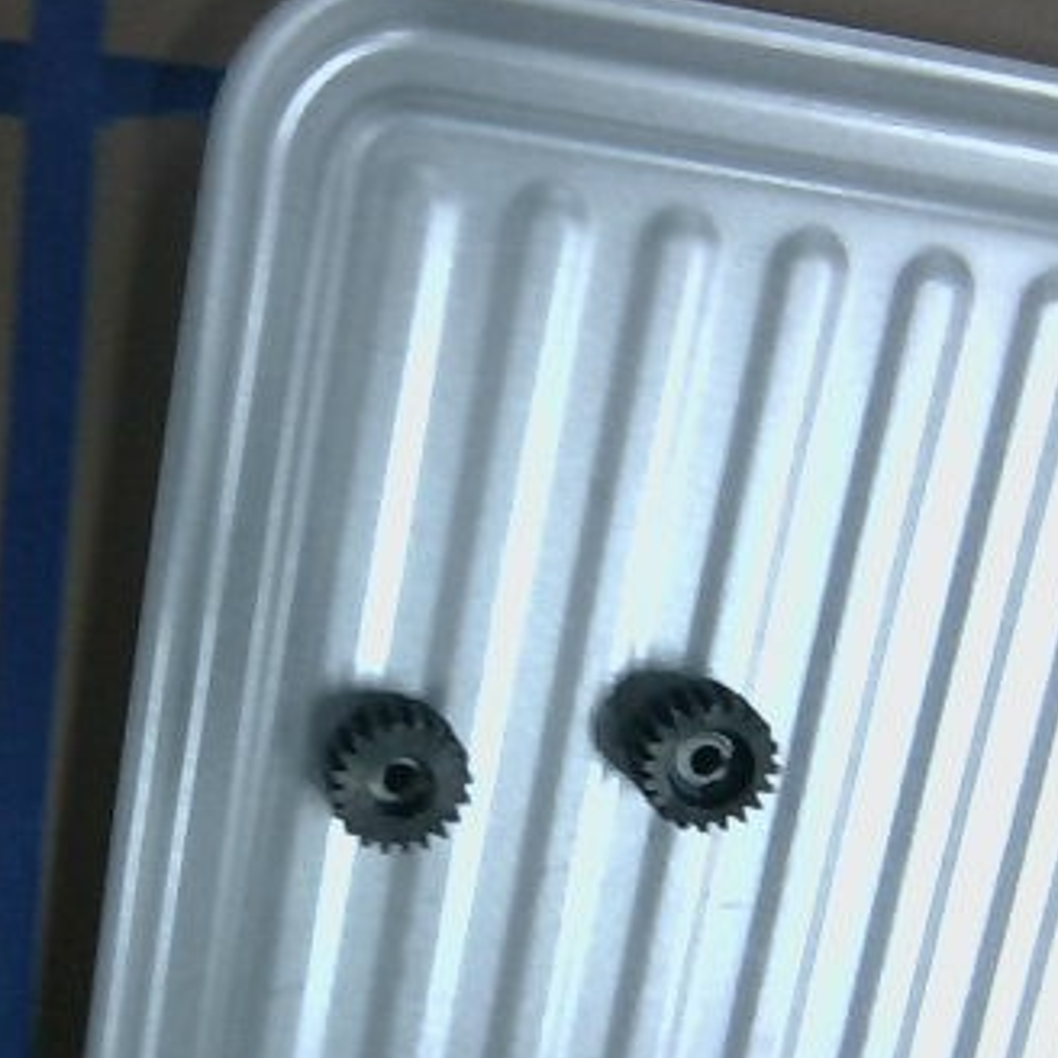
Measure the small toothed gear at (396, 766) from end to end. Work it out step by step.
Physical span ≈ 2.2 cm
Edges: (396, 695), (396, 846)
Apparent span = 846 - 695 = 151 px
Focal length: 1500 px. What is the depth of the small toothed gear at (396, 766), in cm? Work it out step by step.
Depth = focal length * physical span / apparent span = 1500 * 2.2 / 151 = 21.9 cm
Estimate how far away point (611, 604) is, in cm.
23.2
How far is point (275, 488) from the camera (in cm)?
22.1
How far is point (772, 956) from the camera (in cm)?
24.8
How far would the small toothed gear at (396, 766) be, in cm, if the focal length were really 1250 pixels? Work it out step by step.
Depth = focal length * physical span / apparent span = 1250 * 2.2 / 151 = 18.2 cm
